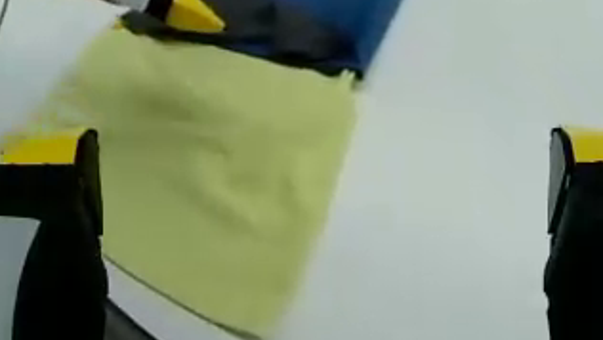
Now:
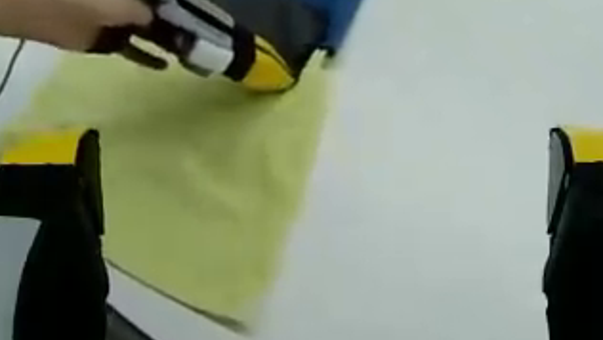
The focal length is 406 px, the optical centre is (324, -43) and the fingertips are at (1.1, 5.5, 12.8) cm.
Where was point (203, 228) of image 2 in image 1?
[222, 242]
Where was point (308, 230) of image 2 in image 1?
[329, 247]
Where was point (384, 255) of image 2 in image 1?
[402, 274]
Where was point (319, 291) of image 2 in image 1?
[337, 307]
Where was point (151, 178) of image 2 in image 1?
[168, 188]
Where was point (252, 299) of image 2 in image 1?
[269, 312]
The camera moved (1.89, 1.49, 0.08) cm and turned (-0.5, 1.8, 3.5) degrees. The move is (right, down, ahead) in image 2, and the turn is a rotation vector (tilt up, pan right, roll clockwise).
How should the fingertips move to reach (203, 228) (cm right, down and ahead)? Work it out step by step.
In image 1: (222, 242)
Lens distortion: too large to triangulate
Estimated depth ≈ 23.6 cm
Right of the camera ≈ -8.8 cm
Down from the camera ≈ 19.6 cm
Offset = (right, down, depth) - fingertips = (-8.8, 19.6, 23.6) - (1.1, 5.5, 12.8) = (-9.9, 14.1, 10.8) cm
Would closing now pinch that exact spot? no
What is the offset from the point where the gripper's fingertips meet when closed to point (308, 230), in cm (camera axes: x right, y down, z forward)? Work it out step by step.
In image 1: (329, 247)
Lens distortion: too large to triangulate
Estimated depth ≈ 22.6 cm
Right of the camera ≈ -1.1 cm
Down from the camera ≈ 18.2 cm
Offset = (right, down, depth) - fingertips = (-1.1, 18.2, 22.6) - (1.1, 5.5, 12.8) = (-2.2, 12.7, 9.8) cm
Would closing now pinch that exact spot? no
